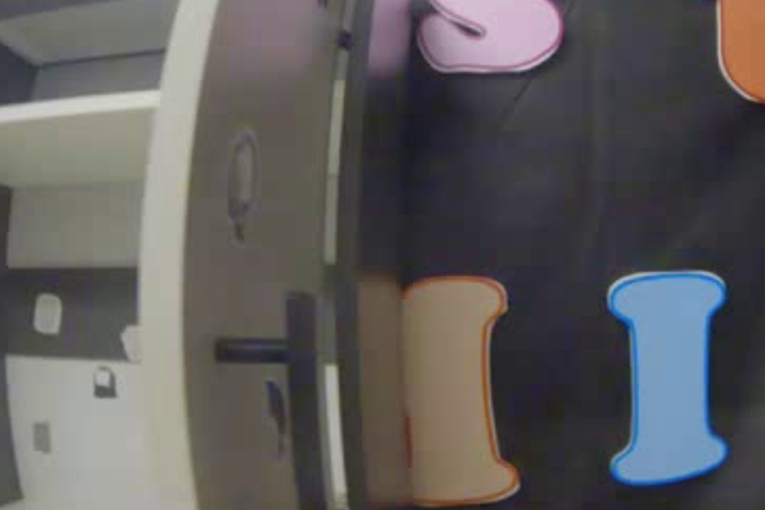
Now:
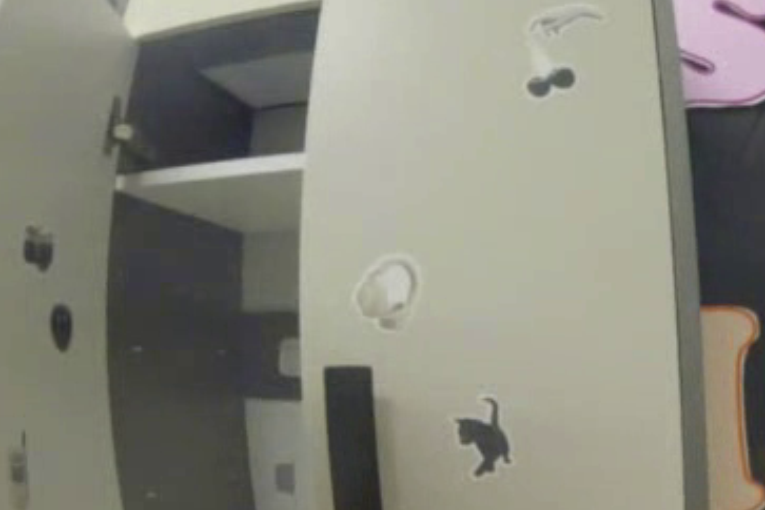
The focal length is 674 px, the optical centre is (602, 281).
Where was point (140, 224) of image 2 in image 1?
out of view
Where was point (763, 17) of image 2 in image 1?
out of view
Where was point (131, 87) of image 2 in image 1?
out of view
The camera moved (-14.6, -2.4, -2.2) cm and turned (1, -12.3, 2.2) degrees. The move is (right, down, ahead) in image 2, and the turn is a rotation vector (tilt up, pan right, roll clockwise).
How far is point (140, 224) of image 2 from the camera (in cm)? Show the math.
In image 1: out of view, so can't triangulate
Depth by eye ≈ 54.5 cm
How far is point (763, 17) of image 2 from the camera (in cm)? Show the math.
In image 1: out of view, so can't triangulate
Depth by eye ≈ 90.9 cm
